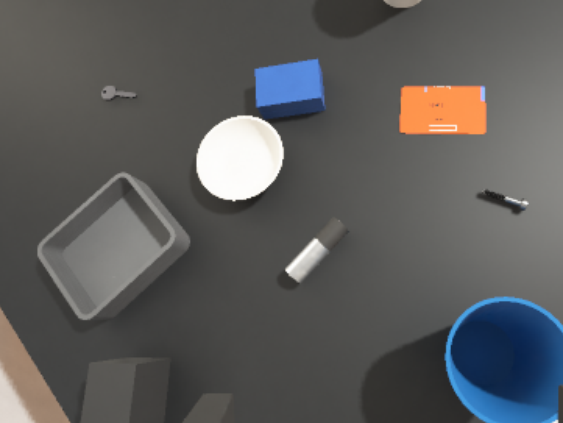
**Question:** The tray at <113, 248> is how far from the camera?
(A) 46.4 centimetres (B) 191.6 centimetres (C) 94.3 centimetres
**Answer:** A

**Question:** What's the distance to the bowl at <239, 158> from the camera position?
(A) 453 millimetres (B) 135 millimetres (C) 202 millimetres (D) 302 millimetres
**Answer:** A

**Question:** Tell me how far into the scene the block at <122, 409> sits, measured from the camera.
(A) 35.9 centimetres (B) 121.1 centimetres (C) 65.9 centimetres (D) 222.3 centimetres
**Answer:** A

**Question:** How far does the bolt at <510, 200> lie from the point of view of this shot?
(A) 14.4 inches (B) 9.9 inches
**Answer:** A

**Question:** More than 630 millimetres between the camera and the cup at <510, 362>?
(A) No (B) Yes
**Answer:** A

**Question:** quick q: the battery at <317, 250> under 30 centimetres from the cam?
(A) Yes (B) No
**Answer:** B

